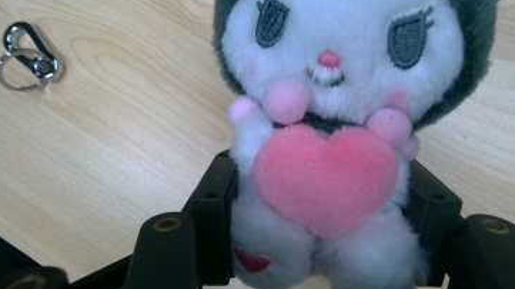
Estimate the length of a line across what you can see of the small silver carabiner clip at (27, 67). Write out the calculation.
True span ≈ 4.0 cm
Edge pixels: (3, 37), (42, 86)
Apparent span = √((42 − 3)² + (86 − 37)²) = 63 px
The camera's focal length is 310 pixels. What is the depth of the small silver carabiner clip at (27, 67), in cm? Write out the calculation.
Depth = focal length × true span ÷ apparent span = 310 × 4.0 ÷ 63 = 19.7 cm
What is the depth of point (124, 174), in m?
0.199
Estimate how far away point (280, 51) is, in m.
0.060
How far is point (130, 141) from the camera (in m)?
0.200
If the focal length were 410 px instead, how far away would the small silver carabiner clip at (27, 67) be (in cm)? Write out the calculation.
Depth = focal length × true span ÷ apparent span = 410 × 4.0 ÷ 63 = 26.0 cm
